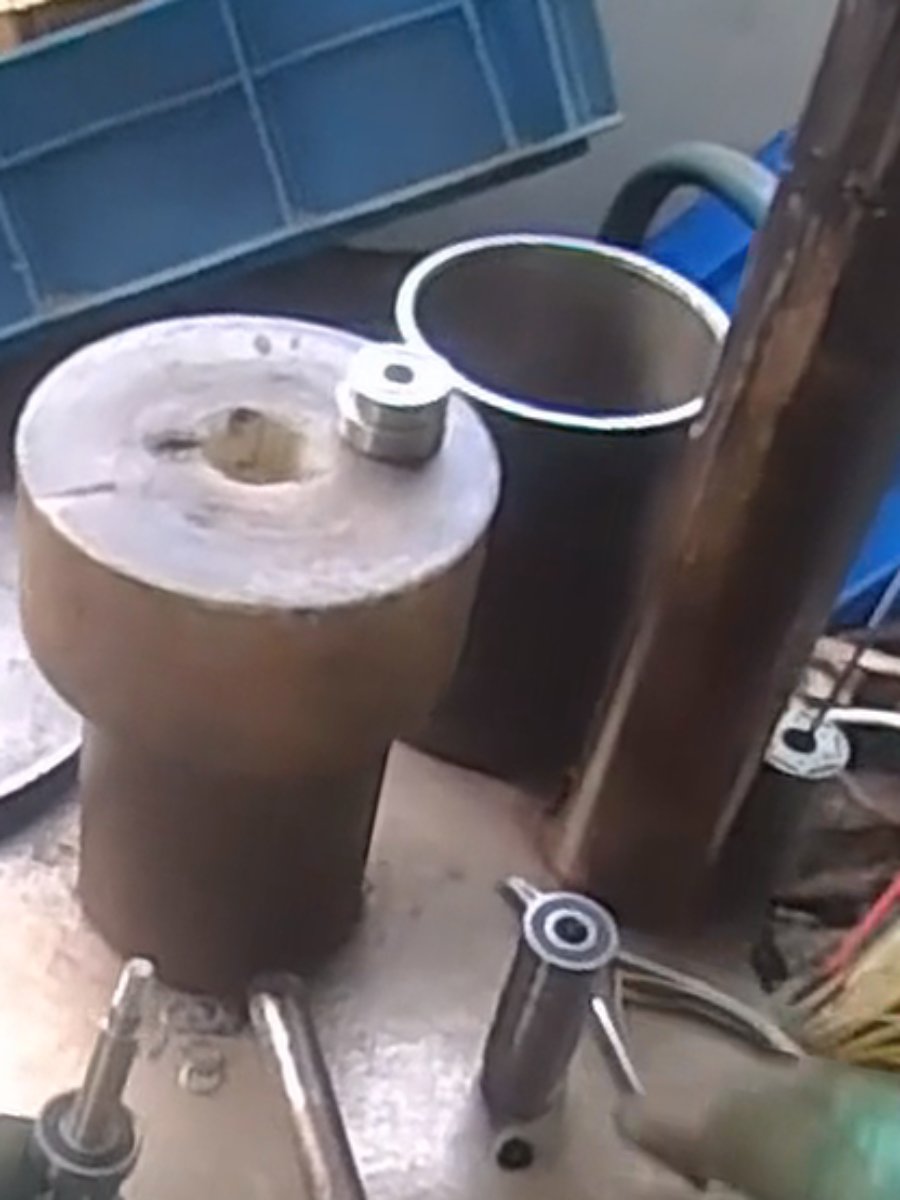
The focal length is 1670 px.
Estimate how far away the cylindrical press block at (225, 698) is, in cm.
58.7
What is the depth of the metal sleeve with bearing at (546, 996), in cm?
59.1
